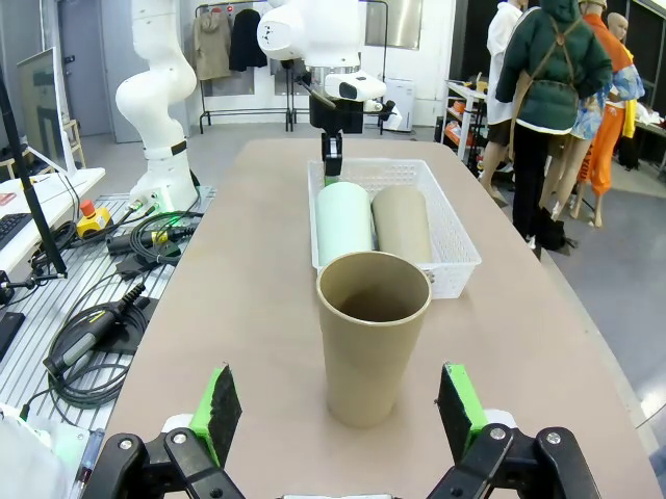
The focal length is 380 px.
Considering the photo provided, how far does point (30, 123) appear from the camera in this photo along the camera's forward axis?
918 mm

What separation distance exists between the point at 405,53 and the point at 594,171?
7.411 feet

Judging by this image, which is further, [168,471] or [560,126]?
[560,126]

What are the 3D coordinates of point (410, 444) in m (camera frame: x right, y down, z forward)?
(0.073, 0.175, 0.334)

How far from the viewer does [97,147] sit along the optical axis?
11.777ft

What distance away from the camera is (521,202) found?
198.3cm

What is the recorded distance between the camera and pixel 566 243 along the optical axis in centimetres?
222.6

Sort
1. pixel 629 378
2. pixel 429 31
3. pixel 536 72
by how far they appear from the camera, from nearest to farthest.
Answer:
pixel 629 378, pixel 536 72, pixel 429 31

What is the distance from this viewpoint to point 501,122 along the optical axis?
204.1 centimetres

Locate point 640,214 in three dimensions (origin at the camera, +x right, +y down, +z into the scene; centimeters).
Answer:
(285.9, -46.2, 270.8)

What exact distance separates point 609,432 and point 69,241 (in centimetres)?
110.4

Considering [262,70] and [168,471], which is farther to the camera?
[262,70]

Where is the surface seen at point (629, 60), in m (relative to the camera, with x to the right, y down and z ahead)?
(1.639, -1.134, 1.422)

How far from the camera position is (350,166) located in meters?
0.65

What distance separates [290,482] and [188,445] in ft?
0.86

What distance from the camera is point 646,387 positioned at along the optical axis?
1.28 meters

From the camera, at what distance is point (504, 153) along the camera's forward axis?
225.4cm

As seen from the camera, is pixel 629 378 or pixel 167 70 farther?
pixel 629 378

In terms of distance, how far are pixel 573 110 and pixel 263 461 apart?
6.645 ft

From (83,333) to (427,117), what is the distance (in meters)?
4.04

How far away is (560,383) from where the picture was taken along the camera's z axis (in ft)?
1.26

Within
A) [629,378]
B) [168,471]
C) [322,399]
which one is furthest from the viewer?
[629,378]

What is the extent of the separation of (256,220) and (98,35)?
14.014 ft
